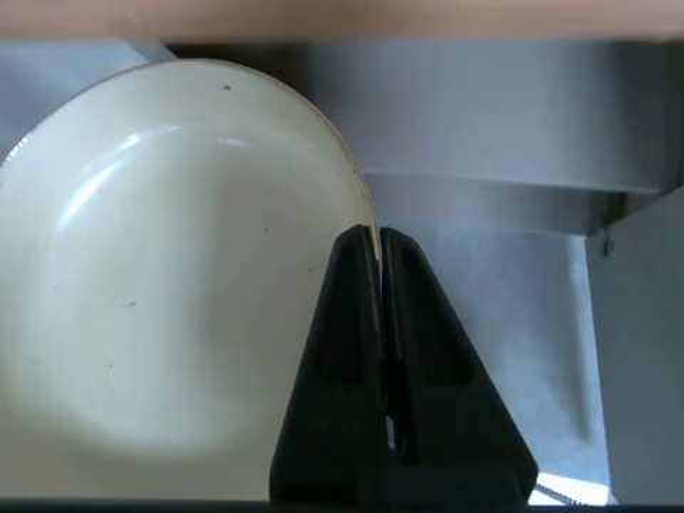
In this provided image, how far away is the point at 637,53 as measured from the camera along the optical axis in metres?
0.511

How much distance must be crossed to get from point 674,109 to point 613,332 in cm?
30.4

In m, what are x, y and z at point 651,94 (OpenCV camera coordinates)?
(0.332, -0.174, 0.501)

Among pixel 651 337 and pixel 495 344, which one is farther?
pixel 495 344

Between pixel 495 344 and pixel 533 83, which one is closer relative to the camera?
pixel 533 83

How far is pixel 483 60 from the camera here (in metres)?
0.558

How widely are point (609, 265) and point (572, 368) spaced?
28.0cm

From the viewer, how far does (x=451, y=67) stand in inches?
22.35

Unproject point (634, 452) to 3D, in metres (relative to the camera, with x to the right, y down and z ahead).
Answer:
(0.351, 0.235, 0.562)

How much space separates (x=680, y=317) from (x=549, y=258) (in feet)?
1.442

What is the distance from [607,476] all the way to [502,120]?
2.250 feet

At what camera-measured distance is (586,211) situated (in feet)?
2.523

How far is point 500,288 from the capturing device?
897 millimetres

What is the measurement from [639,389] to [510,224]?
1.101ft

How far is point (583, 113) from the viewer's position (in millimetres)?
520

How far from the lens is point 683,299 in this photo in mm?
437

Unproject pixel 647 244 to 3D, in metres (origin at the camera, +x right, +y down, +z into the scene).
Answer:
(0.343, -0.014, 0.525)

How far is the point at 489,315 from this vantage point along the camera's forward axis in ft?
2.952

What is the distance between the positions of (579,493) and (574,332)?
0.941 feet

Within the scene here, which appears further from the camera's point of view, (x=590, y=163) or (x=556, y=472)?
(x=556, y=472)

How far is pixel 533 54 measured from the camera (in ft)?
1.782
